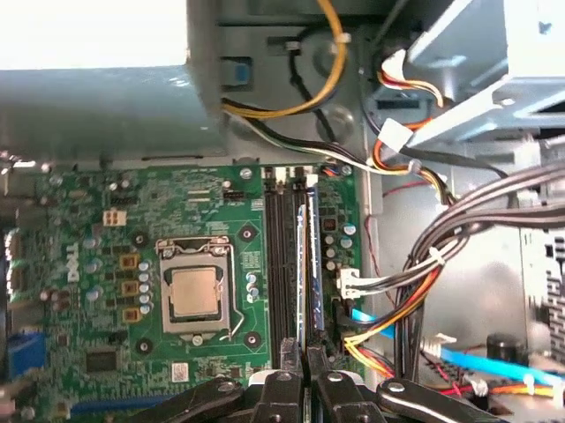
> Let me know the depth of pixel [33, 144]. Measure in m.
Somewhere near 0.197 meters.
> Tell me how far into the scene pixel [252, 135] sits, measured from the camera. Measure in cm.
Estimated at 26.3 centimeters.
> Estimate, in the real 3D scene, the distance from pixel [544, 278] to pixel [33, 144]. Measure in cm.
About 37.0 centimeters apart.
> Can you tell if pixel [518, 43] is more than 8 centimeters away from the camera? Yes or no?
yes
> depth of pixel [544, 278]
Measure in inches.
Approximately 10.8 inches.
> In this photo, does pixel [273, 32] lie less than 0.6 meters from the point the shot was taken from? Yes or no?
yes
